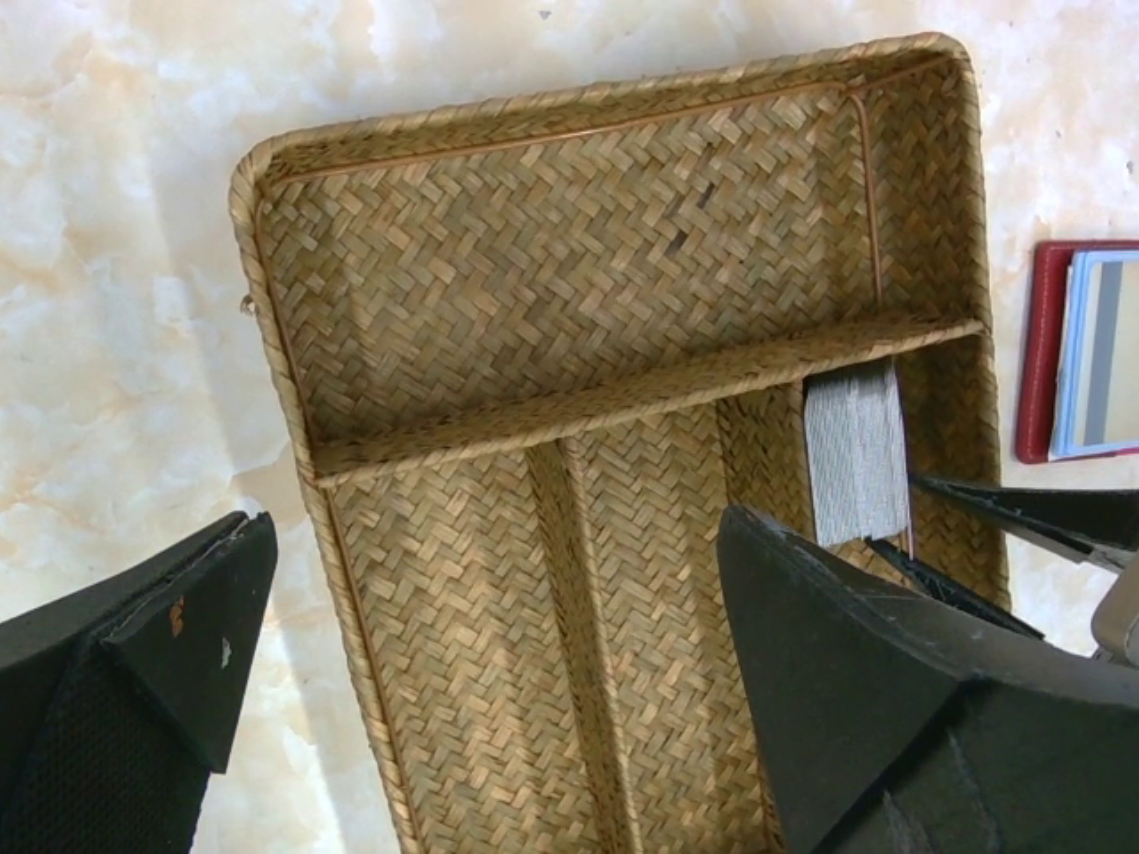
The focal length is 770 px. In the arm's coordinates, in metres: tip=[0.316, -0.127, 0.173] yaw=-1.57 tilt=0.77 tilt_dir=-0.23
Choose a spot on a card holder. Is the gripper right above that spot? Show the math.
Card holder: pixel (1130, 347)
Spot straight below the gripper: (424, 449)
Gap right in the picture ≈ 0.341 m
Gap up in the picture ≈ 0.030 m
Picture right, in the arm's axes = (cos(yaw), sin(yaw)) = (cos(-1.57), sin(-1.57)) = (0.001, -1.000)
Picture up, in the arm's axes = (-sin(yaw), cos(yaw)) = (1.000, 0.001)
Move = gap right · picture right + gap up · picture up = 0.341 · (0.001, -1.000) + 0.030 · (1.000, 0.001) = (0.030, -0.341) m
Goal = tip + move = (0.316, -0.127) + (0.030, -0.341) = (0.346, -0.468) m
Length of the move = √(0.030² + (-0.341)²) = 0.342 m
Lined up (within 0.02 m)? 0.342 ≥ 0.02, so no
